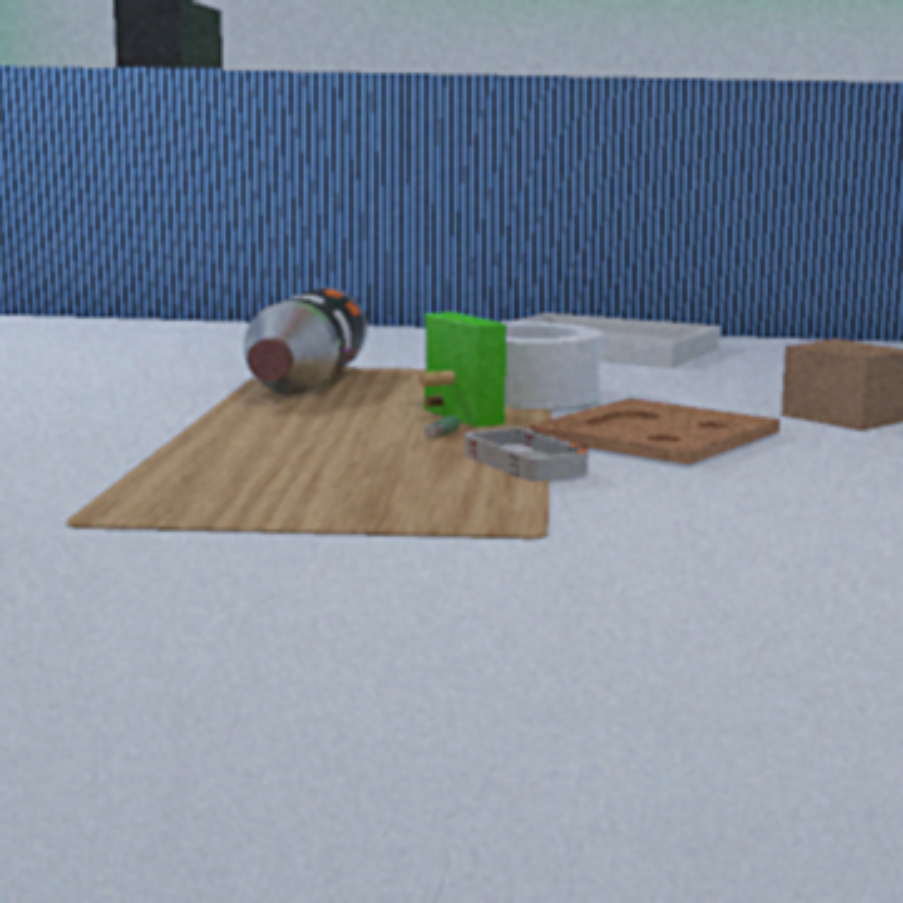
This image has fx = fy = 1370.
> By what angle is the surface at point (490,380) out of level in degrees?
90
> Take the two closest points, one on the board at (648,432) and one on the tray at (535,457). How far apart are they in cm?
2.8
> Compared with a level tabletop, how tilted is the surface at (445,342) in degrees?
90
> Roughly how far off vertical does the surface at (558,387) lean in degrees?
0
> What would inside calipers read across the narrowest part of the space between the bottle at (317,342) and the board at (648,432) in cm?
18.9
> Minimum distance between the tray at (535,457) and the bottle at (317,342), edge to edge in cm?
18.6
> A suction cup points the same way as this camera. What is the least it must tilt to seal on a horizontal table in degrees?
77
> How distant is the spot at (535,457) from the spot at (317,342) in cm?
28.2
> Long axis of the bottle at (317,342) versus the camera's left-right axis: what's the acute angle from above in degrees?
81
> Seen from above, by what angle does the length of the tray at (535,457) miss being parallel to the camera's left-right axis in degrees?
60
